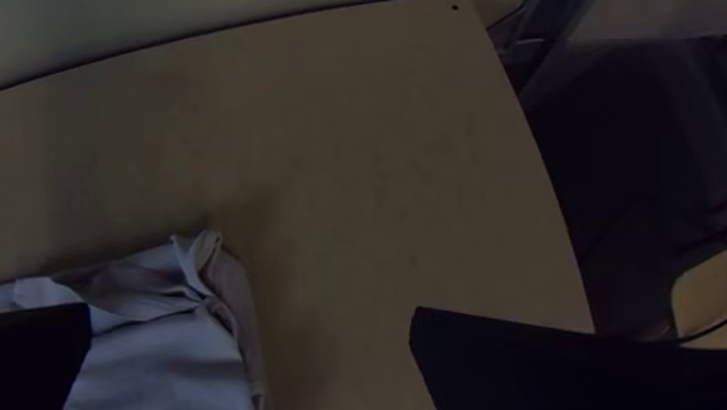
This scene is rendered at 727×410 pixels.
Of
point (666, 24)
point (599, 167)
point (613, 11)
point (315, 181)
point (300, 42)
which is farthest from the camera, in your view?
point (599, 167)

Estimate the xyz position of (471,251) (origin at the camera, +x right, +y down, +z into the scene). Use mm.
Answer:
(88, 37, 409)

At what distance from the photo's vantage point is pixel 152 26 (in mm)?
421

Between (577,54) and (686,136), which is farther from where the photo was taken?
(686,136)

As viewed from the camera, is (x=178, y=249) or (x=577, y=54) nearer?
(x=178, y=249)

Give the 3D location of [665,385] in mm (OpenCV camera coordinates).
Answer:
(37, 21, 50)

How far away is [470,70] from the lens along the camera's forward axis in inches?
18.09

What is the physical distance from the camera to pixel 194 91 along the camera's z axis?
0.419 metres

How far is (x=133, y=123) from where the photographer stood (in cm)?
40.3

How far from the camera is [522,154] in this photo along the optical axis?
44.1 cm

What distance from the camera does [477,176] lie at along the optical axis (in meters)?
0.429

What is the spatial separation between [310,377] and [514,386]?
12.21 inches

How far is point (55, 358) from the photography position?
0.259 ft

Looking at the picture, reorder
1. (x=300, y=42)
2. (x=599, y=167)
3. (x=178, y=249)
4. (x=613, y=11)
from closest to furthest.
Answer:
1. (x=178, y=249)
2. (x=300, y=42)
3. (x=613, y=11)
4. (x=599, y=167)

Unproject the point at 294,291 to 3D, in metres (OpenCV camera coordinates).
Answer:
(-0.051, 0.065, 0.381)

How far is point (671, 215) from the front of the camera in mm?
1438

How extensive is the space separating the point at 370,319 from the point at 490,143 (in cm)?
18.4

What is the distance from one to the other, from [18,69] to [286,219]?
1.002 feet

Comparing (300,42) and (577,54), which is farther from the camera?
(577,54)

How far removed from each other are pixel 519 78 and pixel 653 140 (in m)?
1.059

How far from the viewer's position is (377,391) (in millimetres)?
367

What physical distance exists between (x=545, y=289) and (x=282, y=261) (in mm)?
219

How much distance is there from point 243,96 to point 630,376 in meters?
0.409
